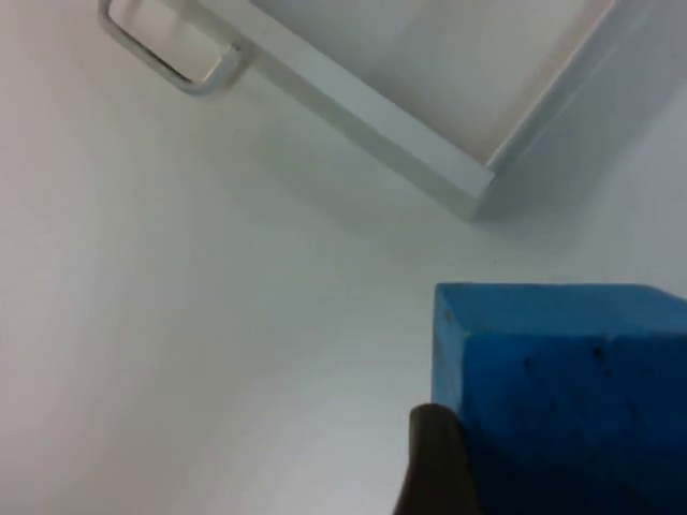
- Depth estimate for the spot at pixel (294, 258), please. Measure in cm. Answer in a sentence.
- From the lens, the spot at pixel (294, 258) is about 30.7 cm away.
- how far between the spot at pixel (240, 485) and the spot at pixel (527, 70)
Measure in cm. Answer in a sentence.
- Measured in 3D, the distance from the spot at pixel (240, 485) to the spot at pixel (527, 70) is 23.3 cm.
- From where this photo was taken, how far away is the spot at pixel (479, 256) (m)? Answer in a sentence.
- The spot at pixel (479, 256) appears at a camera distance of 0.300 m.
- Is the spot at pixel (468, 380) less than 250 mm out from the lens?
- yes
